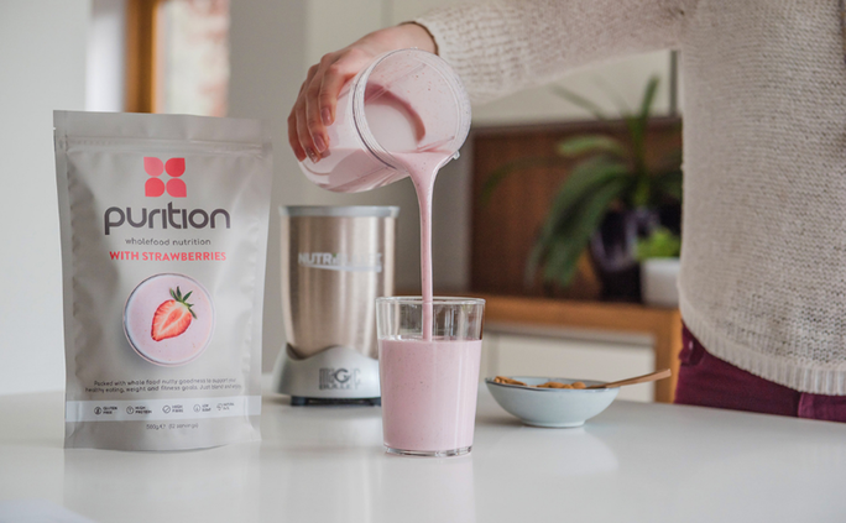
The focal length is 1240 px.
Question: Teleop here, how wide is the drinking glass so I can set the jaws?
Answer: That'd be about 7.8 cm.

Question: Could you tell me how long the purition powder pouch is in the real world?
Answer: Approximately 26.7 cm.

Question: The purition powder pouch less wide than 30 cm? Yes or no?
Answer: yes

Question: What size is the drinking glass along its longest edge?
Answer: 12.5 cm.

